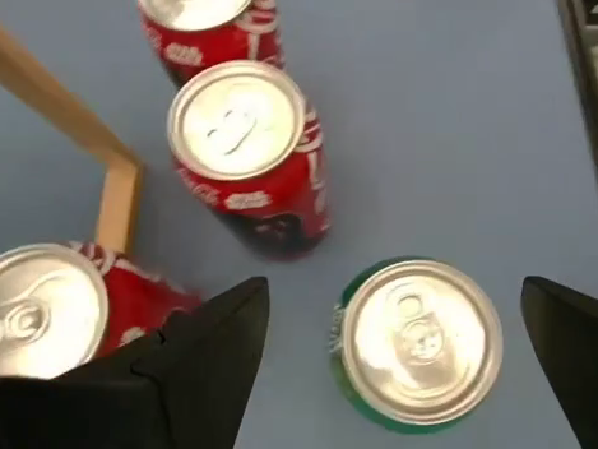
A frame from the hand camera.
(1) sideways and vertical correction to aim the gripper at the upright green Sprite can located at [417, 341]? Spell it out.
Solution: one centimetre to the right, three centimetres down
(2) Along the gripper's forward direction, how far do the fingertips have left to the upright green Sprite can located at [417, 341]? Spell it out.
Solution: two centimetres
